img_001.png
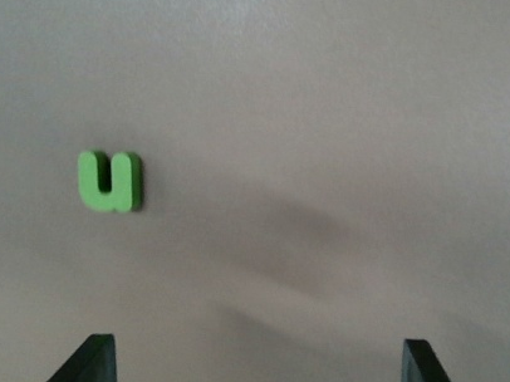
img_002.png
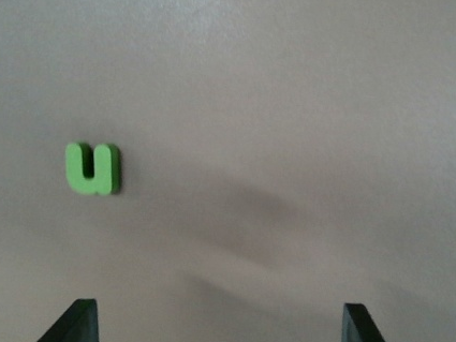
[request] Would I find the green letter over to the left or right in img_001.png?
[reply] Left
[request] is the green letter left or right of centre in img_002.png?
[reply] Left
